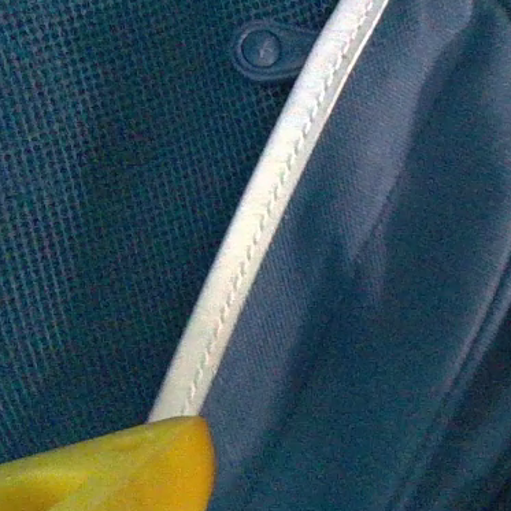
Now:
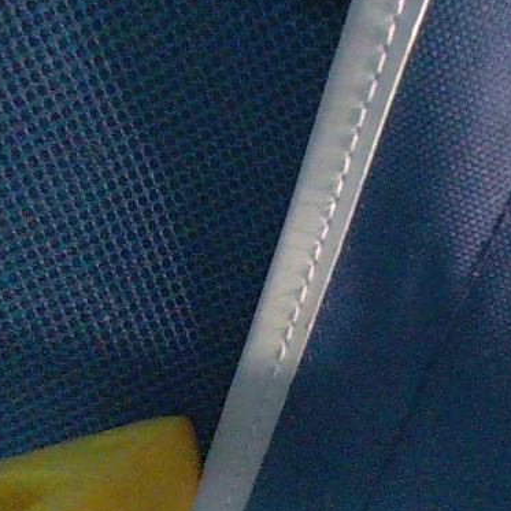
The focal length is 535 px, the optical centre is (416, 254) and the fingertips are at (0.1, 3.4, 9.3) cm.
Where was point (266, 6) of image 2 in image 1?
[237, 88]
